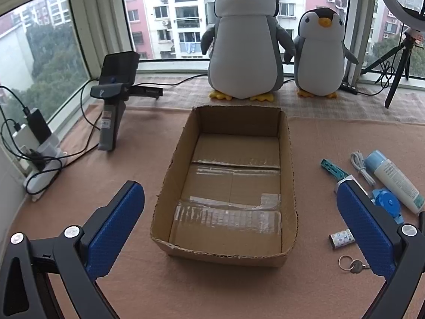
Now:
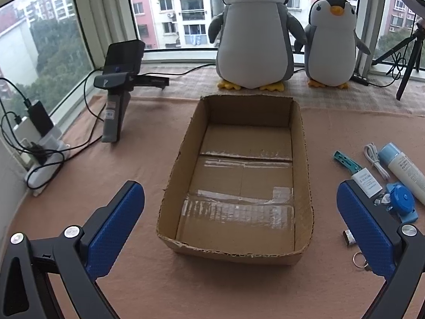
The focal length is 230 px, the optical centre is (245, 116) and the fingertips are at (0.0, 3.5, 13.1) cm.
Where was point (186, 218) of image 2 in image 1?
[178, 222]
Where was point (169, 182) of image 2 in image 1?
[162, 189]
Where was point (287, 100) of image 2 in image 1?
[275, 110]
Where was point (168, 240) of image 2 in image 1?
[162, 242]
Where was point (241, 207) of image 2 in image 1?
[231, 212]
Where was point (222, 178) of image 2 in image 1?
[213, 185]
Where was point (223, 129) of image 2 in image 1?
[214, 138]
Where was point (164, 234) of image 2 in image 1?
[158, 237]
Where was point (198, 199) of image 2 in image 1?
[190, 205]
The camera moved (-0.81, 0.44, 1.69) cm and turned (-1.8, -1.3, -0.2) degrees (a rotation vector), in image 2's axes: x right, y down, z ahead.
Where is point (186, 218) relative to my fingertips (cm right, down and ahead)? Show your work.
Same point in image 1: (178, 222)
Lens distortion: too large to triangulate
Estimated depth ≈ 26.7 cm
Right of the camera ≈ -7.6 cm
Down from the camera ≈ 13.0 cm
Offset = (right, down, depth) - fingertips = (-7.6, 13.0, 26.7) - (0.0, 3.5, 13.1) = (-7.6, 9.5, 13.6) cm
Is that point where the fingertips would close? no
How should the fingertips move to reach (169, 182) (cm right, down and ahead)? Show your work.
Same point in image 1: (162, 189)
Lens distortion: too large to triangulate
Estimated depth ≈ 24.9 cm
Right of the camera ≈ -8.8 cm
Down from the camera ≈ 7.7 cm
Offset = (right, down, depth) - fingertips = (-8.8, 7.7, 24.9) - (0.0, 3.5, 13.1) = (-8.8, 4.2, 11.8) cm
Is that point where the fingertips would close? no
